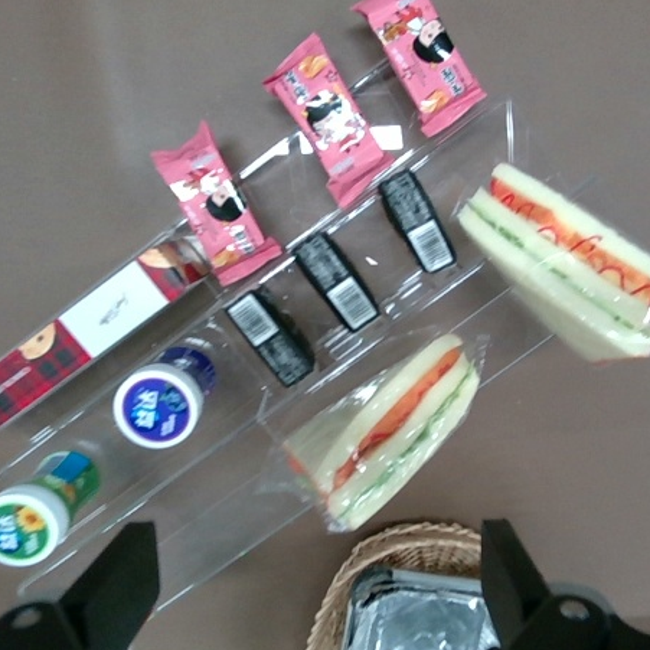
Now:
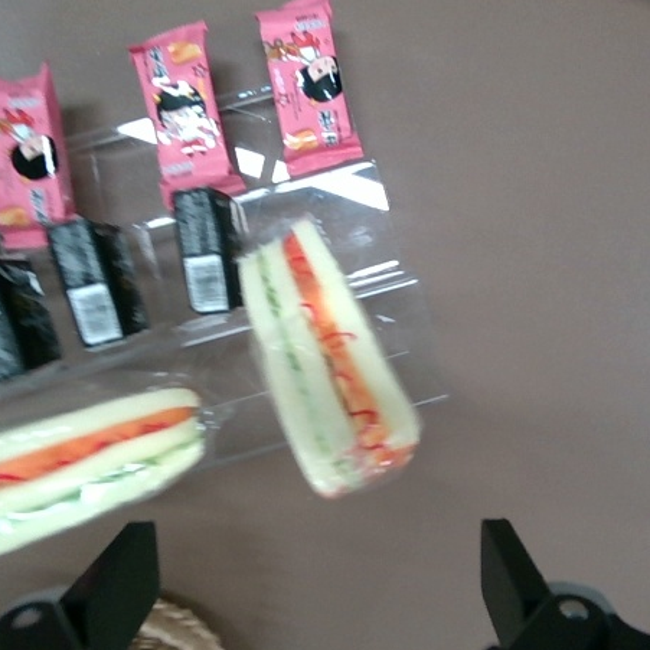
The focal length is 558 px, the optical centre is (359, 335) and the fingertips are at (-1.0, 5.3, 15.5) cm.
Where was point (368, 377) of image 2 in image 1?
[633, 262]
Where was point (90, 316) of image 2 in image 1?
[349, 306]
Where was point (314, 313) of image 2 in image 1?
[556, 232]
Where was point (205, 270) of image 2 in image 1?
[426, 236]
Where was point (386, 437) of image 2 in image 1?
out of view
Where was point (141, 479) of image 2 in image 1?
[454, 410]
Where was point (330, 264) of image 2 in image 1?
[546, 190]
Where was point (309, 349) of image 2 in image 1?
[567, 260]
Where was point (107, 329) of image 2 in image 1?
[365, 311]
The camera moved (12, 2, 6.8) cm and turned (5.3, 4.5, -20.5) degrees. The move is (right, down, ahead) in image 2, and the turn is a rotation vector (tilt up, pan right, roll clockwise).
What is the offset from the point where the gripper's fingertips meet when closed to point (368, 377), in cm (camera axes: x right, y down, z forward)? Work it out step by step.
Same point in image 1: (633, 262)
Lens distortion: small
Without the rotation = (633, 262) rotated by (-5.3, -4.5, 20.5) degrees = (580, 404)
Disparity in x = 580 - 368 = 212 px
Pixels from centre = 580 - 359 = 221 px
Depth = (focal length * move right - pixels from centre * move ahead) / disparity = (558 * 12 - 221 * 6.8) / 212 = (6696 - 1502.8) / 212 = 5193.2 / 212 = 24.5 cm
Right of the camera = (x - centre x) * depth / focal length = (368 - 359) * 24.5 / 558 = 0.4 cm
Down from the camera = (y - centre y) * depth / focal length = (377 - 335) * 24.5 / 558 = 1.8 cm
Offset = (right, down, depth) - fingertips = (0.4, 1.8, 24.5) - (-1.0, 5.3, 15.5) = (1.4, -3.5, 9.0) cm
Between the fingers? no
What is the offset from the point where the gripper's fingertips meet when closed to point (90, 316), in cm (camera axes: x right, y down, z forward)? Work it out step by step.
Same point in image 1: (349, 306)
Lens distortion: small
Without the rotation = (349, 306) rotated by (-5.3, -4.5, 20.5) degrees = (308, 347)
Disparity in x = 308 - 90 = 218 px
Pixels from centre = 308 - 359 = -51 px
Depth = (focal length * move right - pixels from centre * move ahead) / disparity = (558 * 12 - (-51) * 6.8) / 218 = (6696 - (-346.8)) / 218 = 7042.8 / 218 = 32.3 cm
Right of the camera = (x - centre x) * depth / focal length = (90 - 359) * 32.3 / 558 = -15.6 cm
Down from the camera = (y - centre y) * depth / focal length = (316 - 335) * 32.3 / 558 = -1.1 cm
Offset = (right, down, depth) - fingertips = (-15.6, -1.1, 32.3) - (-1.0, 5.3, 15.5) = (-14.6, -6.4, 16.8) cm
Between the fingers? no
